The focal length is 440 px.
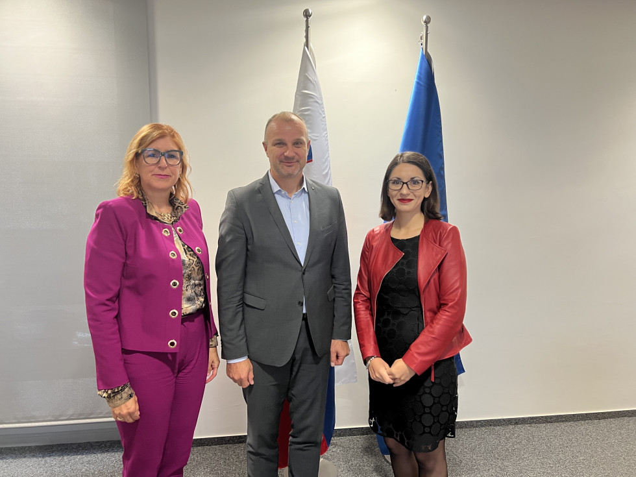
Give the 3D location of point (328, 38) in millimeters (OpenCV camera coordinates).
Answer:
(71, -1323, 2883)

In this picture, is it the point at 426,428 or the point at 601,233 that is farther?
the point at 601,233

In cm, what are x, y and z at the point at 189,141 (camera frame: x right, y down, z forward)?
(-82, -62, 279)

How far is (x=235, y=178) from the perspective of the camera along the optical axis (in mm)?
2852

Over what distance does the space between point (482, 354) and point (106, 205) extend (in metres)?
2.66

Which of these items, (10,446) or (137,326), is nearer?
(137,326)

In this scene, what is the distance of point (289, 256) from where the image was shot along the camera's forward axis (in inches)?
72.6

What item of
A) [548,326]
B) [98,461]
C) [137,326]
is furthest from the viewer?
[548,326]

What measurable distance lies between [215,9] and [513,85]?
207 centimetres

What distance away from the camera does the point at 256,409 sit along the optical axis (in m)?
1.89

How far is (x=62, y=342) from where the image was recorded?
2.74m

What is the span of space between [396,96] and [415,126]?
1.62 feet

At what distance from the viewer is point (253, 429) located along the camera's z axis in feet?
6.27

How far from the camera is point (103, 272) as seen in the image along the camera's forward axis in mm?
1567

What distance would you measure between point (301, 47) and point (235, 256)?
1.71 meters

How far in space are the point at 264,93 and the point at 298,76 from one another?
0.36m

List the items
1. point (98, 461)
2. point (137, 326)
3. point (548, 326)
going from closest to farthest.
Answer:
point (137, 326) → point (98, 461) → point (548, 326)

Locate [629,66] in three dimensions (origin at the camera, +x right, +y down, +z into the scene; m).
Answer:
(2.22, -1.23, 3.11)

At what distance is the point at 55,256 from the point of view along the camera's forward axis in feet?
8.89

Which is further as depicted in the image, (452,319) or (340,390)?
(340,390)

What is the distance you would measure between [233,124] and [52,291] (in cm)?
155

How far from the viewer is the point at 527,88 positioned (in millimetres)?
3049

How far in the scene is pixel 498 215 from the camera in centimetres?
308
